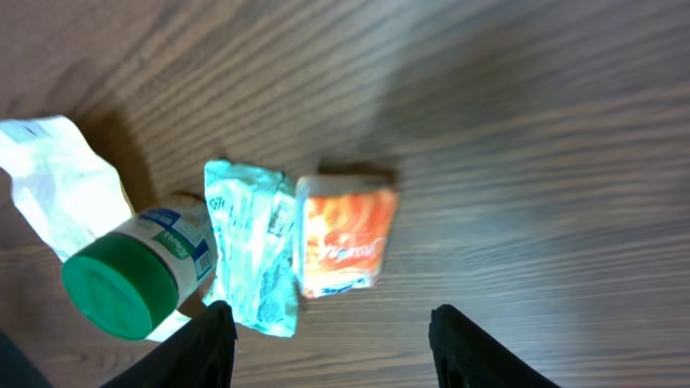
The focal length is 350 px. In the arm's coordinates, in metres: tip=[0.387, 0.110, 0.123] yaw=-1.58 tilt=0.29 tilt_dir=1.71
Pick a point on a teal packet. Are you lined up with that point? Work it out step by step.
Teal packet: pixel (248, 190)
Spot straight below the gripper: (404, 158)
Offset right in the image: about -0.096 m
Offset up in the image: about -0.027 m
Image right, in the arm's axes = (cos(yaw), sin(yaw)) = (cos(-1.58), sin(-1.58)) = (-0.009, -1.000)
Image up, in the arm's axes = (-sin(yaw), cos(yaw)) = (1.000, -0.009)
Move = offset right * image right + offset up * image up = -0.096 * (-0.009, -1.000) + (-0.027) * (1.000, -0.009) = (-0.026, 0.096) m
Goal = tip + move = (0.387, 0.110) + (-0.026, 0.096) = (0.361, 0.206) m
Length of the move = sqrt((-0.026)^2 + 0.096^2) = 0.099 m
Lined up (within 0.02 m)? 0.099 >= 0.02, so no
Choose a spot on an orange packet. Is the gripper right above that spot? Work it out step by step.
Orange packet: pixel (346, 203)
Spot straight below the gripper: (404, 158)
Offset right in the image: about -0.025 m
Offset up in the image: about -0.015 m
Image right, in the arm's axes = (cos(yaw), sin(yaw)) = (cos(-1.58), sin(-1.58)) = (-0.009, -1.000)
Image up, in the arm's axes = (-sin(yaw), cos(yaw)) = (1.000, -0.009)
Move = offset right * image right + offset up * image up = -0.025 * (-0.009, -1.000) + (-0.015) * (1.000, -0.009) = (-0.015, 0.025) m
Goal = tip + move = (0.387, 0.110) + (-0.015, 0.025) = (0.372, 0.135) m
Length of the move = sqrt((-0.015)^2 + 0.025^2) = 0.029 m
Lined up (within 0.02 m)? 0.029 >= 0.02, so no
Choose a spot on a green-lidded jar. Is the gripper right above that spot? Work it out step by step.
Green-lidded jar: pixel (135, 273)
Spot straight below the gripper: (404, 158)
Offset right in the image: about -0.138 m
Offset up in the image: about -0.058 m
Image right, in the arm's axes = (cos(yaw), sin(yaw)) = (cos(-1.58), sin(-1.58)) = (-0.009, -1.000)
Image up, in the arm's axes = (-sin(yaw), cos(yaw)) = (1.000, -0.009)
Move = offset right * image right + offset up * image up = -0.138 * (-0.009, -1.000) + (-0.058) * (1.000, -0.009) = (-0.057, 0.139) m
Goal = tip + move = (0.387, 0.110) + (-0.057, 0.139) = (0.330, 0.249) m
Length of the move = sqrt((-0.057)^2 + 0.139^2) = 0.150 m
Lined up (within 0.02 m)? 0.150 >= 0.02, so no
